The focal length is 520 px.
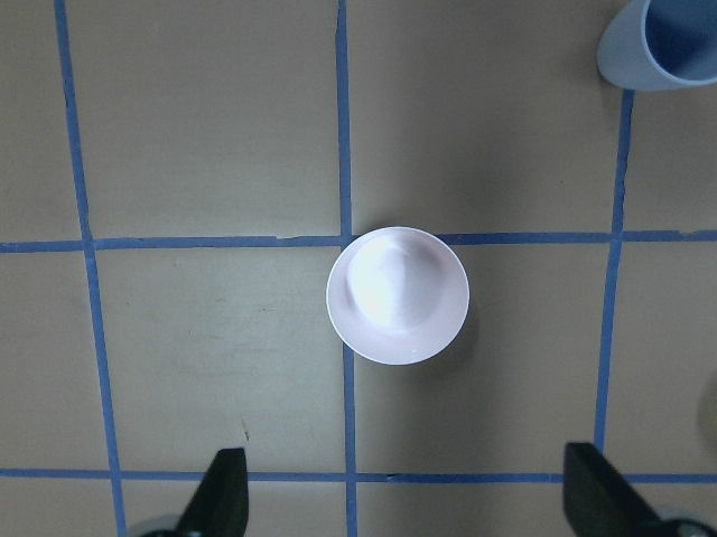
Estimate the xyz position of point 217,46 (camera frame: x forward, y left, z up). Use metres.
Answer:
(0.443, 0.122, 0.192)

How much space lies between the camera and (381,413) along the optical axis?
506 millimetres

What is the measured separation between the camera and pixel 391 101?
0.446 meters

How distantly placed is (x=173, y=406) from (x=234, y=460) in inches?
16.35

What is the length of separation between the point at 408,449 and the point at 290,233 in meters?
0.241

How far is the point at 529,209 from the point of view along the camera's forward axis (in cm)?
46.0

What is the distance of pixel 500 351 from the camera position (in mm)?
488

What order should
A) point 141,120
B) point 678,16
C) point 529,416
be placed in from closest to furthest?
point 678,16 < point 141,120 < point 529,416

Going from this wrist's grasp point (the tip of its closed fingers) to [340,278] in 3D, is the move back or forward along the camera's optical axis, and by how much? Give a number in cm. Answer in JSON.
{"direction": "forward", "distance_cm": 30.0}

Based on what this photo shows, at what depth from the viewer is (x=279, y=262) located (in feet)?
1.573

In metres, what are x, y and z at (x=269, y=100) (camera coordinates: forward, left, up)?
(0.450, 0.080, 0.148)

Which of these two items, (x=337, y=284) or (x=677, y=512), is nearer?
(x=337, y=284)

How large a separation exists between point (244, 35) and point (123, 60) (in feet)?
0.356

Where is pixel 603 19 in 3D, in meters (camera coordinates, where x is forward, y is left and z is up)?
(0.427, -0.199, 0.207)

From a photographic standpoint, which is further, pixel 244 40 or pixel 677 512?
pixel 677 512

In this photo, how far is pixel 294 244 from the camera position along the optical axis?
0.475 metres

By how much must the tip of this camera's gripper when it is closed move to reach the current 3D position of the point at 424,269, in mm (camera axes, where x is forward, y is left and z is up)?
(309, -44, 59)

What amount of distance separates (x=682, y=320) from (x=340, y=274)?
1.037 feet

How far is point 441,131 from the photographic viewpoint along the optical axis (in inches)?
17.70

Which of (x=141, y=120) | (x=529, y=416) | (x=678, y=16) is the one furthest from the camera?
(x=529, y=416)

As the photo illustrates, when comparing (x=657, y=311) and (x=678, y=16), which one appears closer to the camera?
(x=678, y=16)

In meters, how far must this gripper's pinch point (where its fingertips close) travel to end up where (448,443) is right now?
0.373

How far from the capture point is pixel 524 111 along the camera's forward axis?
44.3cm

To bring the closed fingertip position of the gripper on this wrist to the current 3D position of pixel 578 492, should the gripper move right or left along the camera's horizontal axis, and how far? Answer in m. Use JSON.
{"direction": "right", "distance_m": 0.044}

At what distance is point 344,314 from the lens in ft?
1.521

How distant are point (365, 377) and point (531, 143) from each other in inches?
10.27

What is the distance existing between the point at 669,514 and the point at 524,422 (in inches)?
6.97
